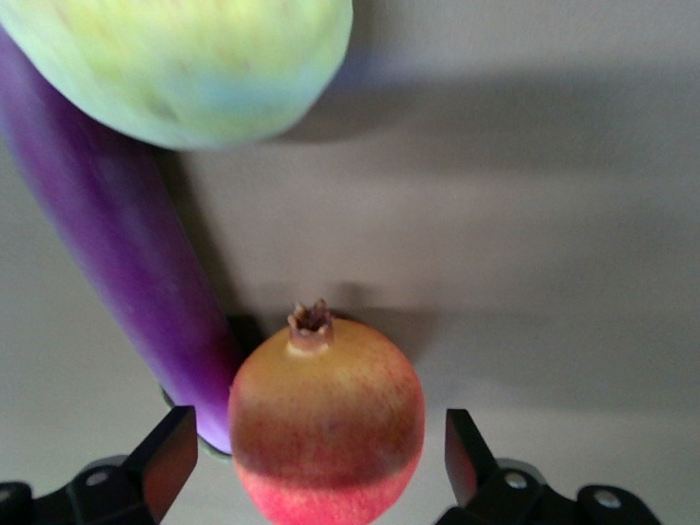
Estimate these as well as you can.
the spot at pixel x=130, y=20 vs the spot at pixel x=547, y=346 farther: The spot at pixel x=547, y=346
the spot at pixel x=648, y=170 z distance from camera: 14.1 cm
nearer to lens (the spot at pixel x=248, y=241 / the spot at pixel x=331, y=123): The spot at pixel x=331, y=123
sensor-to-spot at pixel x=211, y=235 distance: 17.6 cm
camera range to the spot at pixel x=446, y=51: 13.4 cm
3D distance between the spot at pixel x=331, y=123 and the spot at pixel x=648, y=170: 10.9 cm
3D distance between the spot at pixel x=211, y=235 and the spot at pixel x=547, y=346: 14.9 cm
